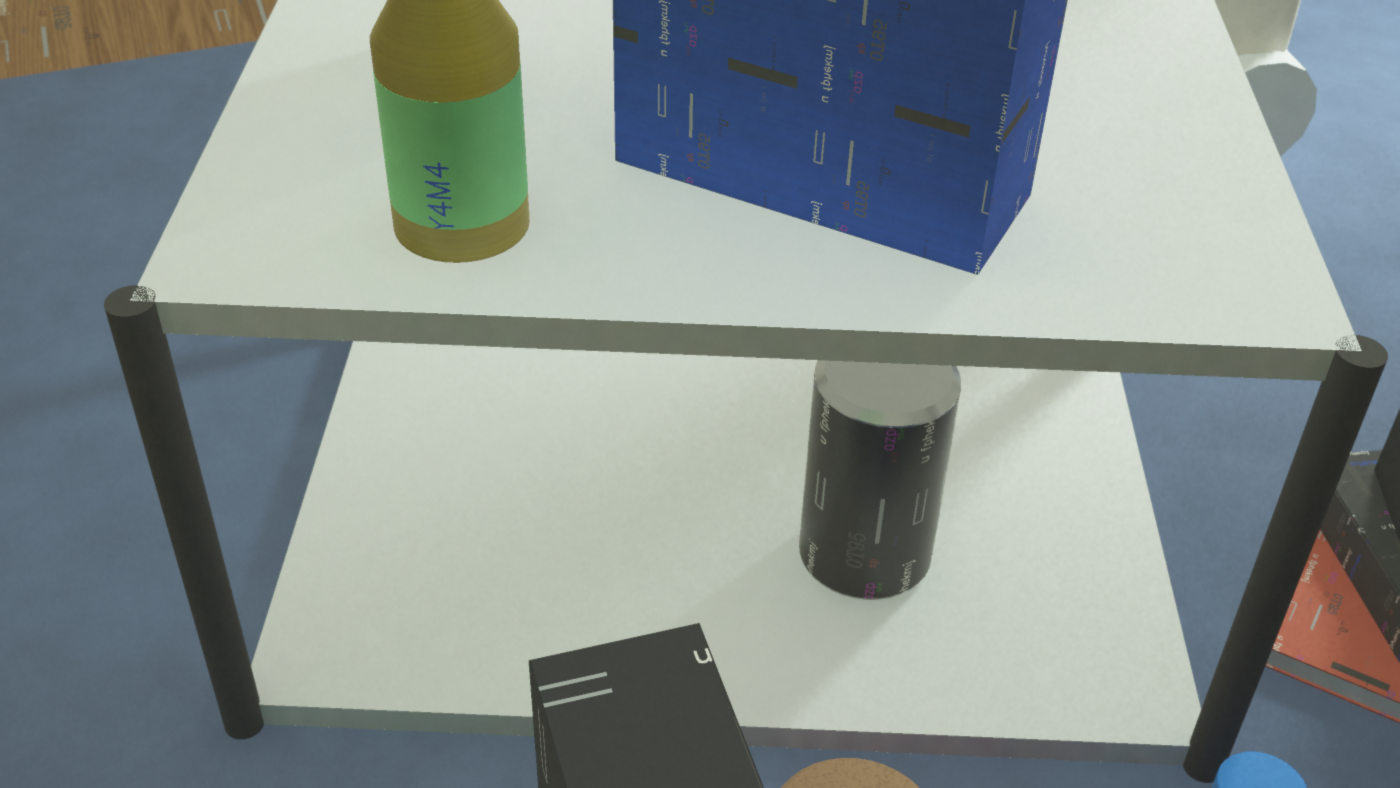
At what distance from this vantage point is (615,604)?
2.543 ft

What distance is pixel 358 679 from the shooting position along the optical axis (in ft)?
2.421

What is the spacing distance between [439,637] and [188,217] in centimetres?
24.4

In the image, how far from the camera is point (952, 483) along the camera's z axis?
0.842 metres

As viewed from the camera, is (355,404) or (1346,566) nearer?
(1346,566)

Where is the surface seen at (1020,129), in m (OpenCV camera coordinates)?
(0.115, -0.095, 0.577)

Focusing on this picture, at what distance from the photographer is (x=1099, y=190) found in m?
0.639

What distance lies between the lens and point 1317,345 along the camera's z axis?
0.568 metres

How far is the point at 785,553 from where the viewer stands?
80.3 cm

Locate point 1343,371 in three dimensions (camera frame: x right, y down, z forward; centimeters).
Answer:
(22.6, -0.8, 56.5)

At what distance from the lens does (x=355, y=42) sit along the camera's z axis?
0.714m

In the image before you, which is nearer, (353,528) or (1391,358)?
(353,528)

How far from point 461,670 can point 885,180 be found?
0.313 m

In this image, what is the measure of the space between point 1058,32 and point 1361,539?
1.134 feet

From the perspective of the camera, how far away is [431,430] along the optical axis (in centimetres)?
86.5

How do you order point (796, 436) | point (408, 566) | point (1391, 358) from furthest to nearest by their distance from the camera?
point (1391, 358) > point (796, 436) > point (408, 566)

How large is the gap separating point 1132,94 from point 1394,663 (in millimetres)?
300
